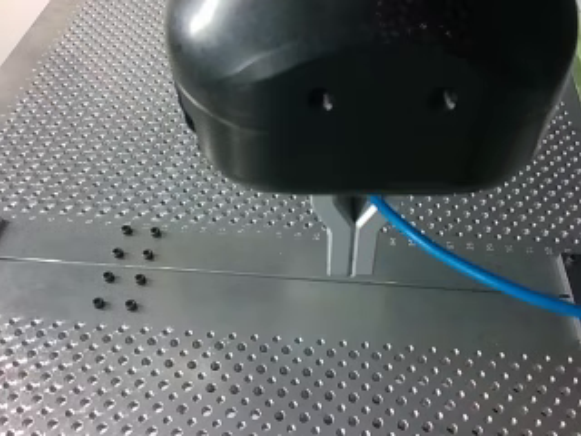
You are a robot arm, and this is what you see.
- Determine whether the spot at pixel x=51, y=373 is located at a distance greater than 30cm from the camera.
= yes
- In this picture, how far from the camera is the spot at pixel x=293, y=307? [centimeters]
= 51.6
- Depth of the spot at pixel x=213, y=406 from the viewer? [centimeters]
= 45.2
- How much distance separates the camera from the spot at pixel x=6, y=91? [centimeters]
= 74.5
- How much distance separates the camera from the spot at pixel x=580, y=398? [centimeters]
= 45.5
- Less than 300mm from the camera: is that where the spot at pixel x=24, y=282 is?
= no
